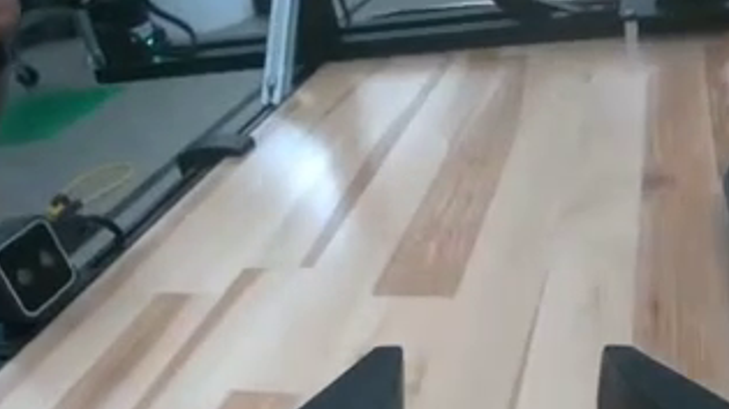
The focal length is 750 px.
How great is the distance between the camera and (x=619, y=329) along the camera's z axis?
0.327 metres

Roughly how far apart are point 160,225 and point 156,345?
0.147 meters

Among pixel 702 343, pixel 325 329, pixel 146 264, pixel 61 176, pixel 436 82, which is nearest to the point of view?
pixel 702 343

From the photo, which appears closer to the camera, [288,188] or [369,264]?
[369,264]

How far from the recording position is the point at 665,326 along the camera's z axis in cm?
32.1

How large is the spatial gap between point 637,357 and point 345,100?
60.1 centimetres

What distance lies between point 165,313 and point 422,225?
0.154m

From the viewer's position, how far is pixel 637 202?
0.423 metres

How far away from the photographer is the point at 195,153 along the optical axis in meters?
0.619

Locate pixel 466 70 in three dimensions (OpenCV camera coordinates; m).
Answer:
(0.095, -0.122, 0.692)

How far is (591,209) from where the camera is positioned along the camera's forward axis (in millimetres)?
426

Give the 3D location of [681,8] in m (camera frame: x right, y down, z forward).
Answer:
(0.283, -0.175, 0.658)

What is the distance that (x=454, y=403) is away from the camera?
0.309m

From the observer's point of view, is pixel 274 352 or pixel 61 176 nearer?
pixel 274 352

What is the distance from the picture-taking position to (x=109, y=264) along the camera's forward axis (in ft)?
1.602

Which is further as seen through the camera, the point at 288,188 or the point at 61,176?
the point at 61,176

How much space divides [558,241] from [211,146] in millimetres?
323

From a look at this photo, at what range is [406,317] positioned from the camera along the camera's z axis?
0.371 m

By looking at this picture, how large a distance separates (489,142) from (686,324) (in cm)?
24.5

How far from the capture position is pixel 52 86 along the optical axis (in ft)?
12.554

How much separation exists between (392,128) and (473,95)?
0.261ft

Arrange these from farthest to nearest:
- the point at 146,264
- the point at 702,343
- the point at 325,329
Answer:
the point at 146,264, the point at 325,329, the point at 702,343

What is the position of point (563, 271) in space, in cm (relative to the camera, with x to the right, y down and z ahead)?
(10.2, 3.5, 37.7)
